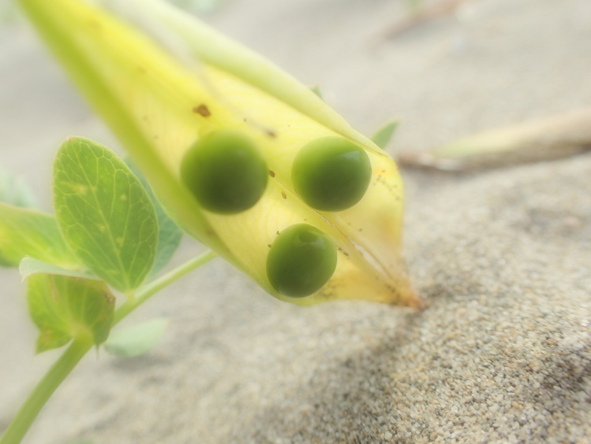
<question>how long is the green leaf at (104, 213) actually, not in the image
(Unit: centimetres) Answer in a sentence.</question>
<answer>I'd guess 1.2 cm.</answer>
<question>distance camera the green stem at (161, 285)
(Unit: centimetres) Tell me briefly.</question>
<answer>4.5 cm or so.</answer>
